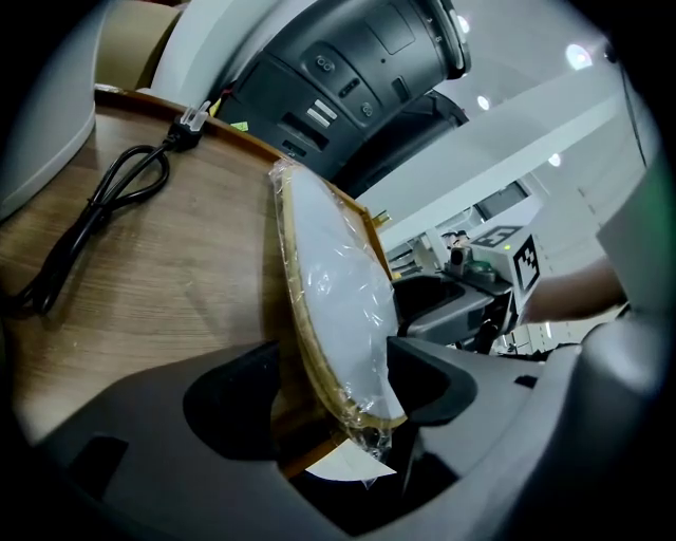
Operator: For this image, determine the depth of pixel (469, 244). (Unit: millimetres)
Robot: 162 millimetres.
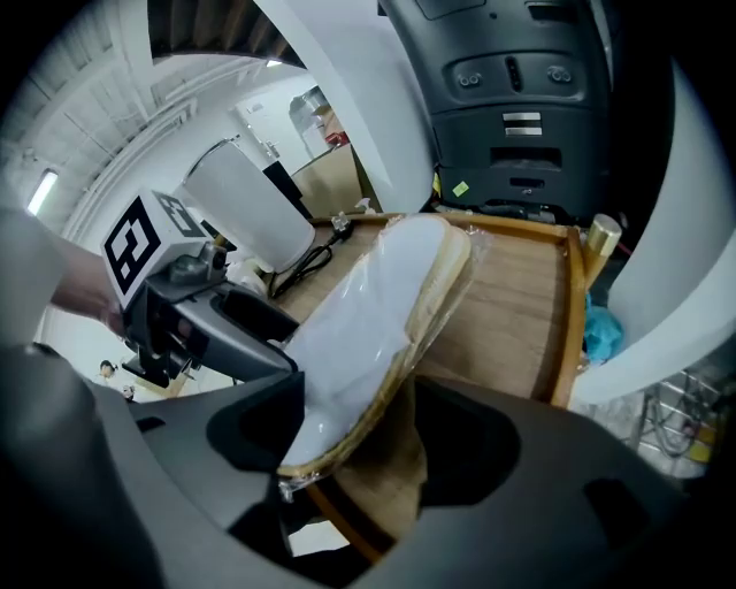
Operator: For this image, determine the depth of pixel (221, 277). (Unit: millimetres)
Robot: 152 millimetres.
